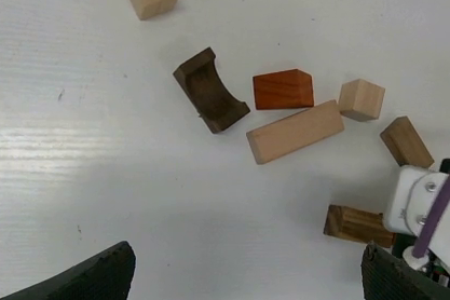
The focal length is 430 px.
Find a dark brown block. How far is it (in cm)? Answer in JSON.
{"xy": [220, 110], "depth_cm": 34.1}
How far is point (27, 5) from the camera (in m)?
0.303
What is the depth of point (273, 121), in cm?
38.2
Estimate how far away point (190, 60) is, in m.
0.323
